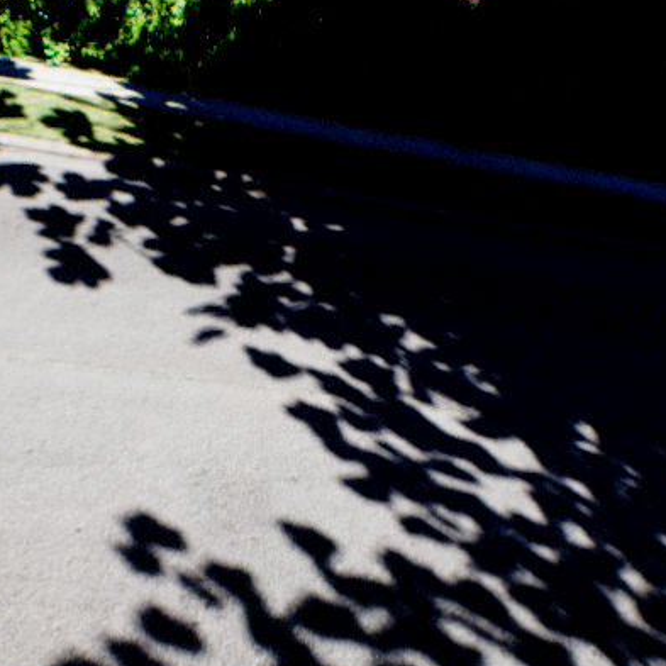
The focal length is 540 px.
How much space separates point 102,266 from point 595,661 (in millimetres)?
6197

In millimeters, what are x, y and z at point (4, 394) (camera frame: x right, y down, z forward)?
(-2983, 548, 4516)

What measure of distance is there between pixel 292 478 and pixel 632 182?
11.5 metres

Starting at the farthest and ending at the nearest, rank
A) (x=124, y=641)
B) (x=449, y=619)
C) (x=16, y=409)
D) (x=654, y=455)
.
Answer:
1. (x=654, y=455)
2. (x=16, y=409)
3. (x=449, y=619)
4. (x=124, y=641)

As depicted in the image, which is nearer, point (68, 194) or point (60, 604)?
point (60, 604)

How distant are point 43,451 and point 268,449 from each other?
198 cm

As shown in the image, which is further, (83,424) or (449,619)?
(83,424)

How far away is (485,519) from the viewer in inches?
196

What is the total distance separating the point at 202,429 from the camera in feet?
15.9

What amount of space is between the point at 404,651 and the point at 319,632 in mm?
641

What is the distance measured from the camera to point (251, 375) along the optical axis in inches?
220

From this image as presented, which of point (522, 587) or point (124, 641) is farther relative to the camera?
point (522, 587)

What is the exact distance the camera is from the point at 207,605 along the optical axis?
3632mm

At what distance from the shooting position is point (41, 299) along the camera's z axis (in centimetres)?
560

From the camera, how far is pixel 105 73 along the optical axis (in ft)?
34.8

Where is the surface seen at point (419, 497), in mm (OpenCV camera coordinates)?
(771, 1532, 4967)

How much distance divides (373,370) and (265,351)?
1.23 m

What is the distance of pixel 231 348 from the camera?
19.1 ft

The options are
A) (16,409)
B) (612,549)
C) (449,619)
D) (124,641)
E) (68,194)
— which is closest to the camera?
(124,641)

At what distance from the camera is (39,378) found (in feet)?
15.6

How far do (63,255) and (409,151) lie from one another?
7.24 metres

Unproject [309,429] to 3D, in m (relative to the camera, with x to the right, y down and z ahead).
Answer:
(-0.25, 0.97, 5.24)

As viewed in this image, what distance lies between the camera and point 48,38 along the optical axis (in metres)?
10.00
